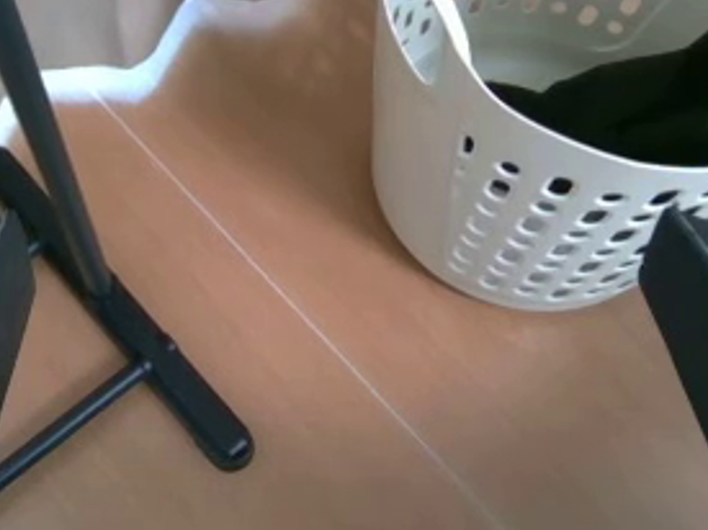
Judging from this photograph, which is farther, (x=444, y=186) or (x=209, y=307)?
(x=209, y=307)

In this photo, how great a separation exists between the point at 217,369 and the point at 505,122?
36.1 centimetres

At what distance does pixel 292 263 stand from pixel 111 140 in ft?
0.750

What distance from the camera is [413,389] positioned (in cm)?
76.7

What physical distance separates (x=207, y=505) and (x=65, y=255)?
25.5cm

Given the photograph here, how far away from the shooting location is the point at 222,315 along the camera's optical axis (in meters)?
0.774

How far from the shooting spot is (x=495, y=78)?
0.908m

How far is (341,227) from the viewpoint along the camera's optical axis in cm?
83.0

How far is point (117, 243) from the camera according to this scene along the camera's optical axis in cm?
79.3

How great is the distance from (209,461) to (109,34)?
16.36 inches

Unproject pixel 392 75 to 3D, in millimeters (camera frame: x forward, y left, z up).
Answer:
(618, -26, 138)

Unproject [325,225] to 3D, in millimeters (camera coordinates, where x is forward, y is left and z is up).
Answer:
(829, 30, 40)

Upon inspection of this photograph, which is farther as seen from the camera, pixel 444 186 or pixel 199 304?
pixel 199 304

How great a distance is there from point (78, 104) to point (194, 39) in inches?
5.77

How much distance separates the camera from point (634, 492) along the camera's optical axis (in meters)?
0.751

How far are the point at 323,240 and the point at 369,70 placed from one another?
0.706 feet

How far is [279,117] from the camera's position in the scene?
879 millimetres

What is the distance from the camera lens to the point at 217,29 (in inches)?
36.26

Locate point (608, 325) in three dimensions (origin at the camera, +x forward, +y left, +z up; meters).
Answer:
(0.819, -0.237, -0.056)

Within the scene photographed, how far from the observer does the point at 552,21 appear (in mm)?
885

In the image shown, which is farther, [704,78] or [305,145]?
[305,145]
